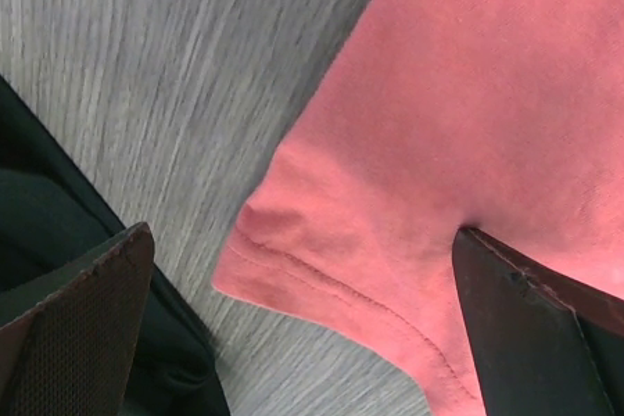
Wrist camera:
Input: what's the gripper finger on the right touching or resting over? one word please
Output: fabric
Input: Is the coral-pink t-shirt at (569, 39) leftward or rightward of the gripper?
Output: right
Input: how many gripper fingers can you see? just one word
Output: two
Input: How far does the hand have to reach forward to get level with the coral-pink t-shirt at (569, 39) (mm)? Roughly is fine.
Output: 11 millimeters
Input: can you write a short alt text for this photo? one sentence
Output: a gripper reaches over a coral-pink garment lying on a grey wood-grain surface, with dark fabric to the left.
